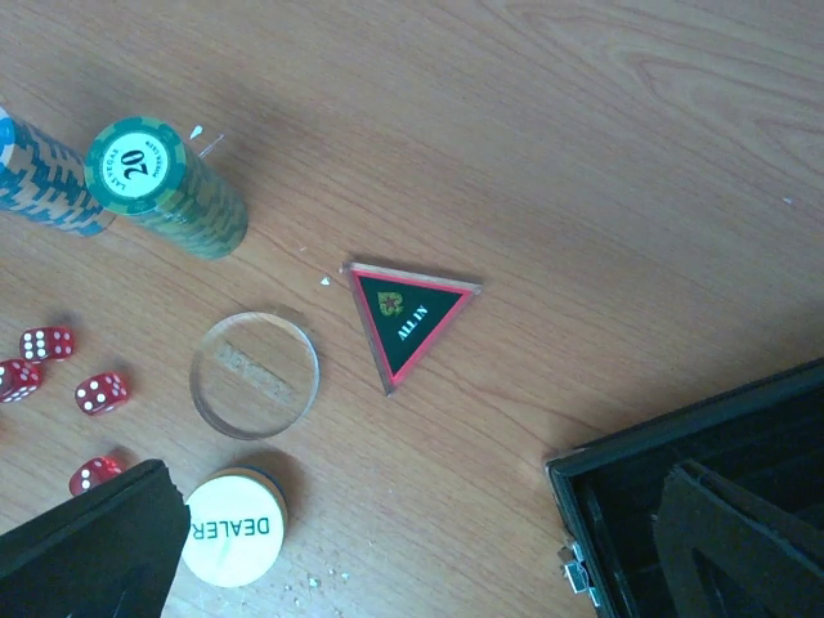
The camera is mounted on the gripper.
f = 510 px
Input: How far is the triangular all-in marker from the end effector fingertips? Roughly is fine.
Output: ~156 millimetres
